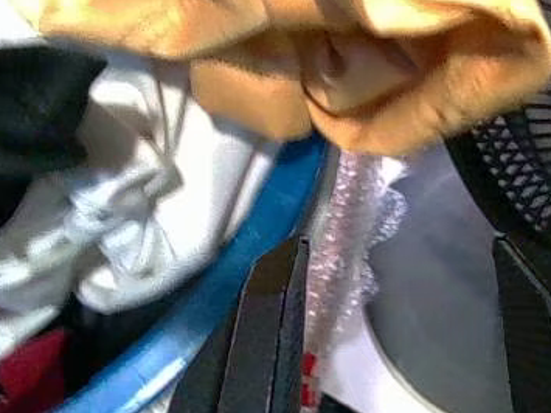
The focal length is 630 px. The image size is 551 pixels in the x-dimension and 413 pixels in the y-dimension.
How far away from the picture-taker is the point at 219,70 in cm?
14.3

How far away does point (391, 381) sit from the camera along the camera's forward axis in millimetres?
667

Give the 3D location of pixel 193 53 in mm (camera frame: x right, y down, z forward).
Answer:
(-18, -34, 140)

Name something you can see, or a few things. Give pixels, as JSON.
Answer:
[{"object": "crinkled clear plastic wrap", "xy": [351, 244]}]

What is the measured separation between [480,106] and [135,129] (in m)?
0.082

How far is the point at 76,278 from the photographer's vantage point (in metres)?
0.192

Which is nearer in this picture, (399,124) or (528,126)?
(399,124)

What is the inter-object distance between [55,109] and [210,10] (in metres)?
0.037

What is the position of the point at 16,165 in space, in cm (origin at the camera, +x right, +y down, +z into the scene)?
(-4.9, -0.8, 12.5)

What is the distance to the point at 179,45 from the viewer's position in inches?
5.52

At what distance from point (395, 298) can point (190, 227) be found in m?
0.519

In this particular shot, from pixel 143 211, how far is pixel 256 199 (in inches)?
1.34

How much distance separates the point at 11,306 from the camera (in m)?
0.191

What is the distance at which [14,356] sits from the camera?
20.5 cm

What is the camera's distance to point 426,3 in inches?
3.98

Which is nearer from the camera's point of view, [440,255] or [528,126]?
[528,126]

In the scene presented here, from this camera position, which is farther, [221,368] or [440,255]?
[440,255]

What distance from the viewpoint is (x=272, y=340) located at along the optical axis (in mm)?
82
